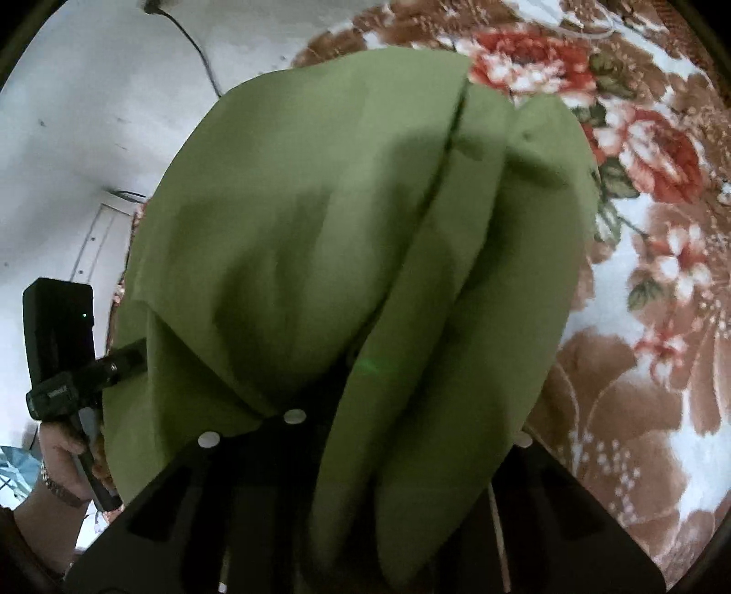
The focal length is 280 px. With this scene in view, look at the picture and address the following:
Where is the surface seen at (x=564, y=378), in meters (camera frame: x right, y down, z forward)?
(0.122, 0.050, 0.135)

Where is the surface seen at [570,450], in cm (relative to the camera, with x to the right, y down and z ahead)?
(12.3, 9.2, 11.6)

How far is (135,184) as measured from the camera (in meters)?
0.772

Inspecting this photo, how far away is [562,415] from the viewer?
128 millimetres

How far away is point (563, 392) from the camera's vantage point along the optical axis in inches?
5.22

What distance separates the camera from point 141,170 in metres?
0.706

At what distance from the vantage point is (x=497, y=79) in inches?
8.77

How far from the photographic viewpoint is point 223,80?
44.9 cm

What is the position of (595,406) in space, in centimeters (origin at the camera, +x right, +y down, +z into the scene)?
(13.9, 6.6, 11.8)

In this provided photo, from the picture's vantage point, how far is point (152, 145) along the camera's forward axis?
2.007ft

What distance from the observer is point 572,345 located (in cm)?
13.9

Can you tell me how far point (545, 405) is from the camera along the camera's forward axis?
0.136 m
